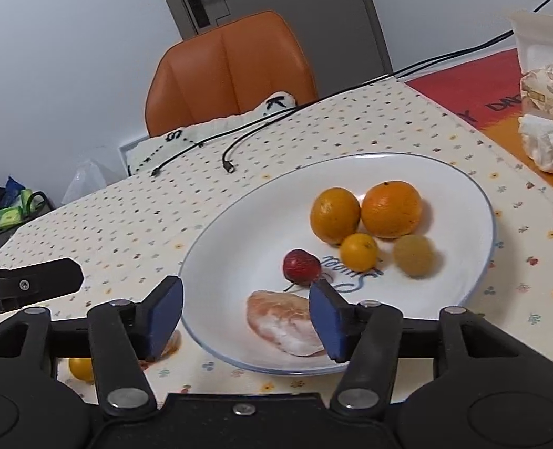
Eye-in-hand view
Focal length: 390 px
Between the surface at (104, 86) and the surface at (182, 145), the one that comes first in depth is the surface at (182, 145).
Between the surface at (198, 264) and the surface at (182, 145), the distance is 0.691 m.
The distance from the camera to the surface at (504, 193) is 0.265 m.
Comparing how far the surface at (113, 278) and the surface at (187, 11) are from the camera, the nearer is the surface at (113, 278).
